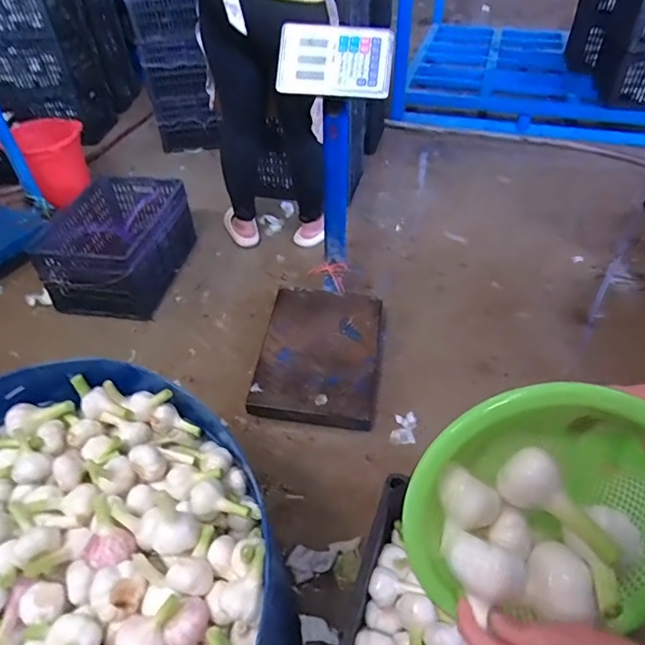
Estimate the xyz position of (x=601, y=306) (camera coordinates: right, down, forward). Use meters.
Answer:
(0.800, -0.045, 1.416)

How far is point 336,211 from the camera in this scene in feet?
4.22

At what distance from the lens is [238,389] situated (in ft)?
4.08

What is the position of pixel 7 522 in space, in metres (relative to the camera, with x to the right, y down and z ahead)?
(-0.401, 0.255, 0.629)

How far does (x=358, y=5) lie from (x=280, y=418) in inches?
45.73

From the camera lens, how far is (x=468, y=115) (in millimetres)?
2101

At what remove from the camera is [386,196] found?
1.83 metres

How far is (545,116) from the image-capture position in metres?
1.97

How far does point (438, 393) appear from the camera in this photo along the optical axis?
3.988 ft

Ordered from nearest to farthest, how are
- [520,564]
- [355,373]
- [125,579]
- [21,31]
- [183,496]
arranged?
[520,564], [125,579], [183,496], [355,373], [21,31]

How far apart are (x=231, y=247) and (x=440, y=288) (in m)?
0.71

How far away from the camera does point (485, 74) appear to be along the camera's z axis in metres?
2.11

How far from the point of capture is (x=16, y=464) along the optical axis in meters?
0.68

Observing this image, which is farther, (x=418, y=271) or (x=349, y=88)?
(x=418, y=271)

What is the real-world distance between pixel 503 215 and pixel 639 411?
1.50 meters

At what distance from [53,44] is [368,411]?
79.73 inches

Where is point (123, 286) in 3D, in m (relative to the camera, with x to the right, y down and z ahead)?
(-0.556, -0.100, 1.379)

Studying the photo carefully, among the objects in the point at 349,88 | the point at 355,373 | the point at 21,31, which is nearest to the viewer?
the point at 349,88

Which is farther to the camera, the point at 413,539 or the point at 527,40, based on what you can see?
the point at 527,40

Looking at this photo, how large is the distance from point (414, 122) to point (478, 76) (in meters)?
0.34

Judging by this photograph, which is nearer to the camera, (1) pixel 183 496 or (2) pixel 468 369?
(1) pixel 183 496

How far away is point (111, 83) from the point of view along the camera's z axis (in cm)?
249.0

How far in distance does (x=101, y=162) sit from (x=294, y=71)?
4.902 ft
